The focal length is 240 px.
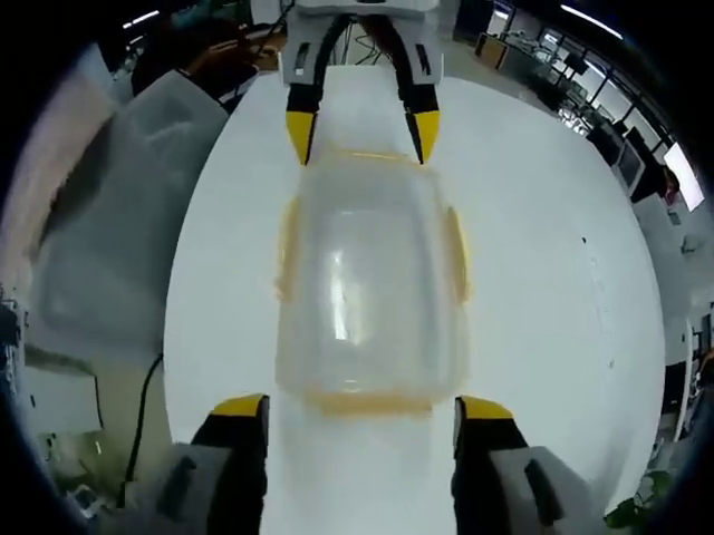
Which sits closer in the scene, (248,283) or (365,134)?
(248,283)

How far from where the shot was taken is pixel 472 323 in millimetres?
201

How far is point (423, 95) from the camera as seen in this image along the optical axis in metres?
0.126

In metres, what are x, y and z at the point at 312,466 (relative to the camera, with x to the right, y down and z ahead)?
(-0.040, 0.157, 0.157)

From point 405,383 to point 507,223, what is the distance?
221 millimetres

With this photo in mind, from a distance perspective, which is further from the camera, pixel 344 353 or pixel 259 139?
pixel 259 139

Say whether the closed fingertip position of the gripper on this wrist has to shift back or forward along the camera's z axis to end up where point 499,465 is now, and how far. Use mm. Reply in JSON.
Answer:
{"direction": "back", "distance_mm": 84}

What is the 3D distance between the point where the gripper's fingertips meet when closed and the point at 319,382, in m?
0.074

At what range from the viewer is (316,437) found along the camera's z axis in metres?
0.167

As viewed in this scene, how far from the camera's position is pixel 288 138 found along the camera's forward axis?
0.269 m

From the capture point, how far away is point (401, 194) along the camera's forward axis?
0.242 meters

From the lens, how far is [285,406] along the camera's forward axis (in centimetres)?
17.4

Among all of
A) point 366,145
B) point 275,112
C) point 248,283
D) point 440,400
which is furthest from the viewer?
point 275,112

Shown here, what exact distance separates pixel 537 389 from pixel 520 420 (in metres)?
0.039

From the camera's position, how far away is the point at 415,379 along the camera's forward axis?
185 mm

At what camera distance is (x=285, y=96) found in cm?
31.4

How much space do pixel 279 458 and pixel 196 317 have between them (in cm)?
15.6

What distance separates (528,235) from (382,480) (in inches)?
12.49

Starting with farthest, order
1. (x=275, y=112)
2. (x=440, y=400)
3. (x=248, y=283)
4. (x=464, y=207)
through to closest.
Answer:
(x=275, y=112) → (x=464, y=207) → (x=248, y=283) → (x=440, y=400)

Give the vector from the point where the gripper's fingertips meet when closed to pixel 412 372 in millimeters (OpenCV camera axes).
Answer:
(34, 18, 59)

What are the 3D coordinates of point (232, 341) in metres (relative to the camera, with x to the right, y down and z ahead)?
(-0.115, 0.051, 0.188)

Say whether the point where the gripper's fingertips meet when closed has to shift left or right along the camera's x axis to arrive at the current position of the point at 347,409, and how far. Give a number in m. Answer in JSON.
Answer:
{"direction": "left", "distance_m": 0.021}

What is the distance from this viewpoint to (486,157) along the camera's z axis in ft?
0.907

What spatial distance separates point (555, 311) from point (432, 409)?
19.0 cm

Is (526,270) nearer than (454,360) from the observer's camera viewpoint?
No

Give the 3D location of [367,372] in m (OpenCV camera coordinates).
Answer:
(0.007, 0.072, 0.186)

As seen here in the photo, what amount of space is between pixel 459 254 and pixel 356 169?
150 millimetres
